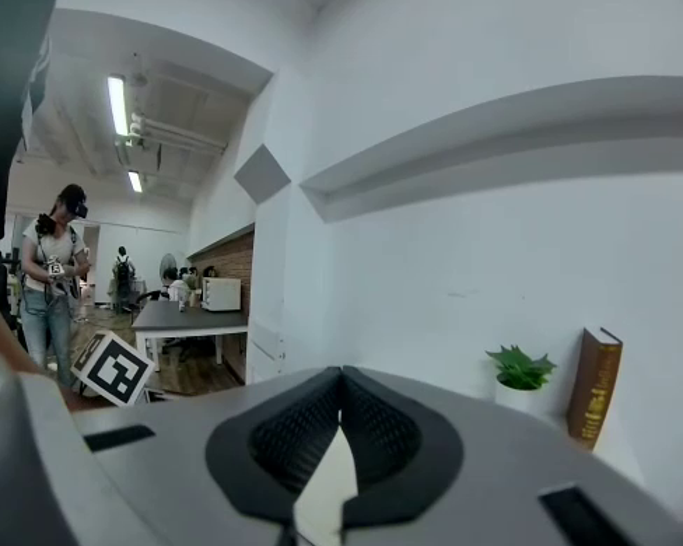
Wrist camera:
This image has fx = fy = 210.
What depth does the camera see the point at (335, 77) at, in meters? 0.746 meters
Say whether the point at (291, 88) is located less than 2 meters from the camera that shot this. Yep
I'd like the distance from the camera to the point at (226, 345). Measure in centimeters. 225.6 centimeters
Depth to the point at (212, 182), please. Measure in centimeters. 282.1 centimeters
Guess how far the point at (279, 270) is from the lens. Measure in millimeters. 889 millimeters
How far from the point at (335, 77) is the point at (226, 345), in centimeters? 266.1 centimeters
